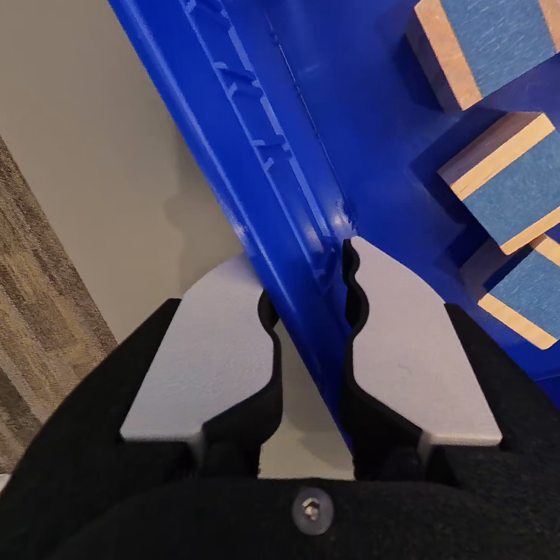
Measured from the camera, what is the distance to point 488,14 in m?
0.103

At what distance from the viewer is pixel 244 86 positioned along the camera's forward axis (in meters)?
0.109

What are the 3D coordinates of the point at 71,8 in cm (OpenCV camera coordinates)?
(-10.2, -13.5, 18.1)

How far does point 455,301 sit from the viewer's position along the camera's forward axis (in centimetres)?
18.5

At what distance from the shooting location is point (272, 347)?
0.268 feet

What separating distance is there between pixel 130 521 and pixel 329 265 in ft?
0.318

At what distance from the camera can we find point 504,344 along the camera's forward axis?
0.191 meters

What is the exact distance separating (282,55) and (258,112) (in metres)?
0.060

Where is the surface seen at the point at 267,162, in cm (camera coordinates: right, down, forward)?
(-0.3, -3.7, 10.9)

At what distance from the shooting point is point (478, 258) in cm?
16.5

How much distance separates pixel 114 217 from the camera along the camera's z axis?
0.740 feet

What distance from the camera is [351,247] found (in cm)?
11.7

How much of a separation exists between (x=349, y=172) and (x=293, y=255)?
82 mm

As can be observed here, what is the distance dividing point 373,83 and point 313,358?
12.3cm

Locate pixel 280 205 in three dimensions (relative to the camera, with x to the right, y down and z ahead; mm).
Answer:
(1, -23, 109)

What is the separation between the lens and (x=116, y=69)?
18.8cm
